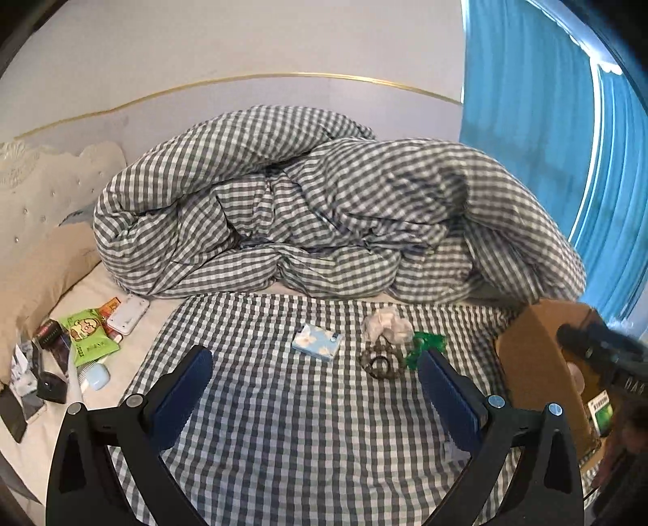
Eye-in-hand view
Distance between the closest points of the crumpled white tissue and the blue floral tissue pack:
5 cm
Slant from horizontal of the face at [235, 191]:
77 degrees
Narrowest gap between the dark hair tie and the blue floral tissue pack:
4 cm
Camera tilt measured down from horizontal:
32 degrees
